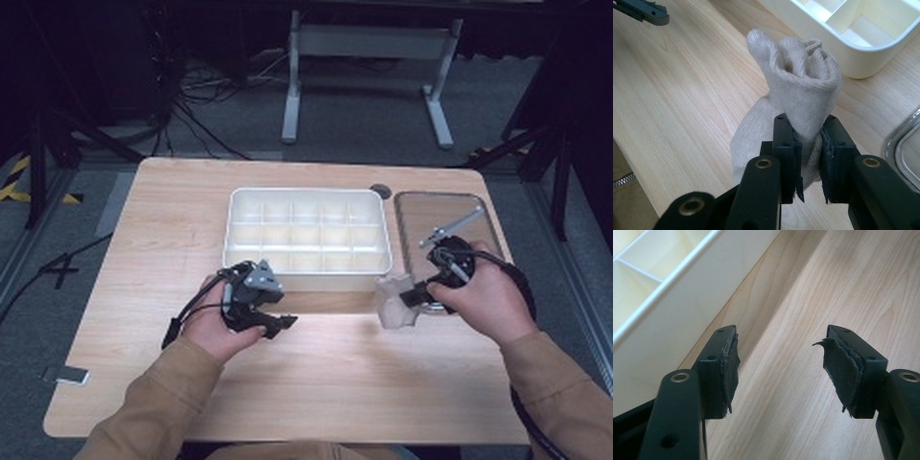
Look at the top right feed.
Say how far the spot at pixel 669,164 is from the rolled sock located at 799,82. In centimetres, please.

22.5 centimetres

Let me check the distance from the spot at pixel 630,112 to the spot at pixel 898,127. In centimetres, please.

31.2 centimetres

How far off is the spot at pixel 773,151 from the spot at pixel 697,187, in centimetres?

19.3 centimetres

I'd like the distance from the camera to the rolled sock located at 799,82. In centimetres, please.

7.5 centimetres

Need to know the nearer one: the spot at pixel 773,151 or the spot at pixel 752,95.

the spot at pixel 773,151

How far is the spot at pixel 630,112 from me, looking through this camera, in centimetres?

28.3 centimetres

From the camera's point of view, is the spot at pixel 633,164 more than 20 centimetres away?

yes

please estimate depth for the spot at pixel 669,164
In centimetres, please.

25.1 centimetres

